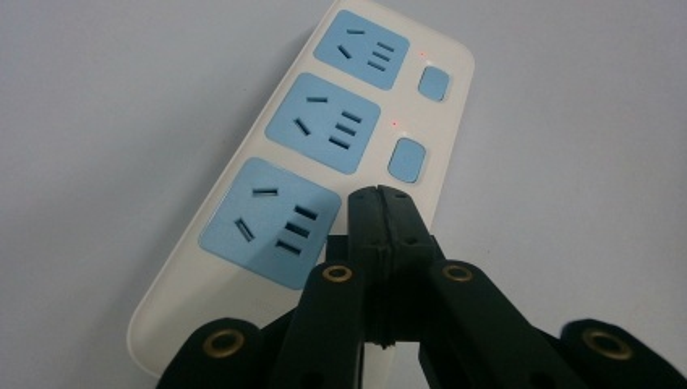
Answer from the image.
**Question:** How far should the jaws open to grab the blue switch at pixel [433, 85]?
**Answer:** Approximately 1.1 centimetres.

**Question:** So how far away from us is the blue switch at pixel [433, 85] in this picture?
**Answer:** 14.8 centimetres or so.

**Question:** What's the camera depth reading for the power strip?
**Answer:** It's 12.9 centimetres away.

